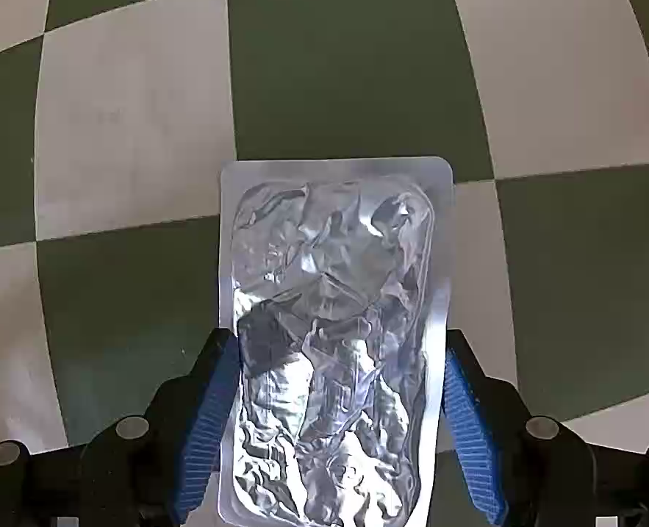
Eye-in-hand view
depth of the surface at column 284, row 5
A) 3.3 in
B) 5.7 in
B) 5.7 in
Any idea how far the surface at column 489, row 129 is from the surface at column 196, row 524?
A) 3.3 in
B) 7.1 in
B) 7.1 in
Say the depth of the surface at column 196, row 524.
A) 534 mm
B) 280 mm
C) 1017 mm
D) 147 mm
D) 147 mm
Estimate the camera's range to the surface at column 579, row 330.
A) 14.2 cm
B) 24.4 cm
A) 14.2 cm
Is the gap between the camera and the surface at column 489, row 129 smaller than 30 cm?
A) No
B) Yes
B) Yes
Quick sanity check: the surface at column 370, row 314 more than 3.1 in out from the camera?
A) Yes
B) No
A) Yes
